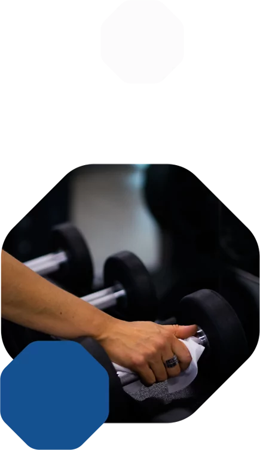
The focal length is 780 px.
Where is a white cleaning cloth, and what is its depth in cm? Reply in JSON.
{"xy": [177, 379], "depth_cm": 124.0}
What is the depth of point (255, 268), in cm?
176.9
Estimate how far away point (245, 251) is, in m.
1.830
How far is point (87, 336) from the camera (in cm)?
111.4
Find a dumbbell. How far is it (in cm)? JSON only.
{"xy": [211, 337], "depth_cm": 125.6}
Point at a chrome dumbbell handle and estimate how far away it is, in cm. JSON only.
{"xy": [134, 377], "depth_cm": 119.1}
